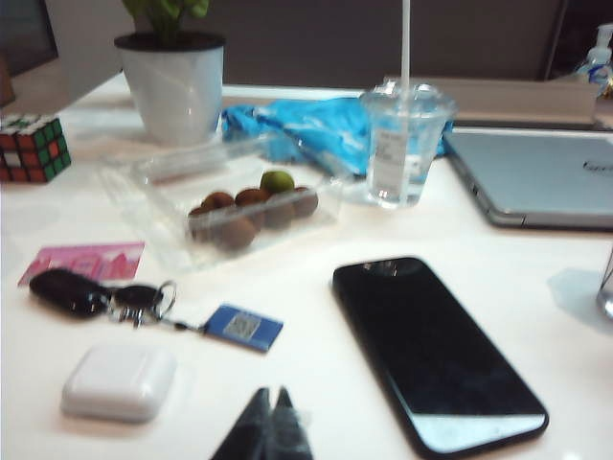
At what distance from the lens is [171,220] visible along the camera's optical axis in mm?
326

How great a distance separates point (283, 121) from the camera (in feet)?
1.864

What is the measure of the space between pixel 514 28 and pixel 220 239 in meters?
0.655

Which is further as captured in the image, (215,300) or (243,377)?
(215,300)

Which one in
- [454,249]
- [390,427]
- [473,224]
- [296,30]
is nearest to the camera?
[390,427]

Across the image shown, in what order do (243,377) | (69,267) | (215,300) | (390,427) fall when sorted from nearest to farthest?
(390,427) < (243,377) < (215,300) < (69,267)

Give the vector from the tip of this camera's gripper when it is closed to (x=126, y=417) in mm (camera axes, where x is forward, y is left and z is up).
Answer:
(141, 92, -62)

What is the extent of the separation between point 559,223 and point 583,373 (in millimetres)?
187

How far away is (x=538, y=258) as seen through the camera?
390 millimetres

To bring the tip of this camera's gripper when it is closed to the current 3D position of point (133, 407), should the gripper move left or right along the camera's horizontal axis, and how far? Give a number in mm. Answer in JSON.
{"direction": "left", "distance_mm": 87}

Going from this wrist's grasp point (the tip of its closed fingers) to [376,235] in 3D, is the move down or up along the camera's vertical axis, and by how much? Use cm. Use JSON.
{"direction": "up", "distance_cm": 3.4}

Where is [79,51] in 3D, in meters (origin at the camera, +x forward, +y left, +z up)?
(1.812, 0.978, 0.747)

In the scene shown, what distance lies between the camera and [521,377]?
0.872ft

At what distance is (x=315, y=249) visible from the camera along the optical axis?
0.390 metres

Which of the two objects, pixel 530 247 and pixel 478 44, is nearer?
pixel 530 247

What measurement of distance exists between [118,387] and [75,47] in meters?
1.992

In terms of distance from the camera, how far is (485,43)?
74.0 cm

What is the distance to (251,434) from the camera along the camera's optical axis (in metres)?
0.081

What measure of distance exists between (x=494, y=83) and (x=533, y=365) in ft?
1.910

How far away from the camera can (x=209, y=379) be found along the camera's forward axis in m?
0.267

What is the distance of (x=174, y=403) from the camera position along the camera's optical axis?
252mm

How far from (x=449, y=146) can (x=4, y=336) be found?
0.510 metres

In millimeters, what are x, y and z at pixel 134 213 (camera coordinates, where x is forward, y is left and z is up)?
(424, 175, 17)

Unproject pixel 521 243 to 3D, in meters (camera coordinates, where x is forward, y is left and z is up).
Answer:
(0.410, -0.194, -0.012)

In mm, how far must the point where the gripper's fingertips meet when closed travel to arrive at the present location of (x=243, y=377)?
185

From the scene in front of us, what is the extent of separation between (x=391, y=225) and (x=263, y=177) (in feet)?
0.451
